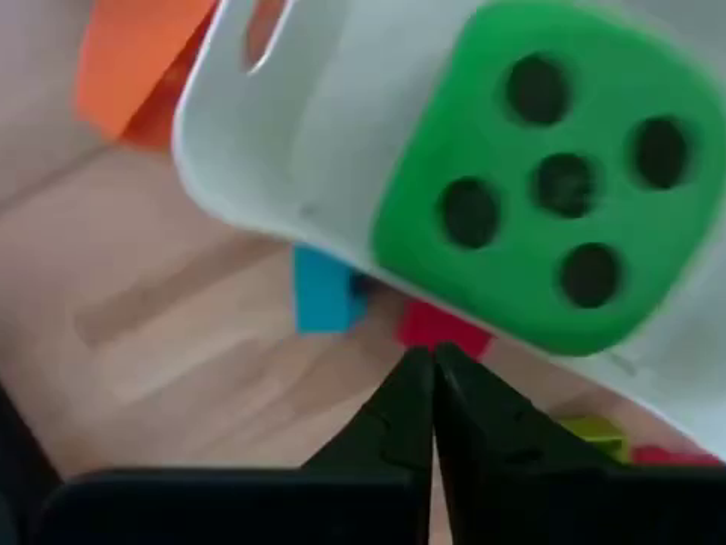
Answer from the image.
Using depth, how far is point (711, 173) from point (65, 130) (mm)?
=> Approx. 233 millimeters
For point (397, 24) and point (484, 229), which is farther from the camera?
=> Point (397, 24)
Report the depth value at point (711, 173). [mm]
=> Approx. 115 millimeters
Which is nearer in depth, point (209, 238) or point (130, 62)?
=> Point (130, 62)
Please tell me the depth of point (83, 96) as seen from the camera. [mm]
=> Approx. 175 millimeters
How far does the camera sit from point (65, 130) (mm)?
=> Approx. 210 millimeters
Please determine how far apart point (397, 24) and point (484, 229) are. [mm]
=> Approx. 107 millimeters
